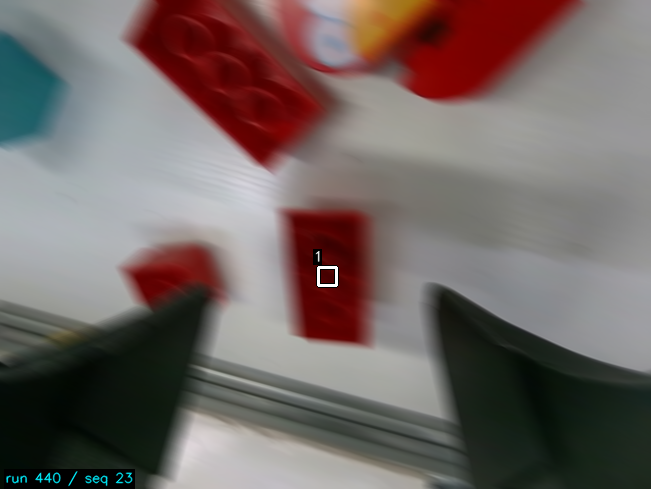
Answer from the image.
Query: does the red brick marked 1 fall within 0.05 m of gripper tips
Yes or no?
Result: yes
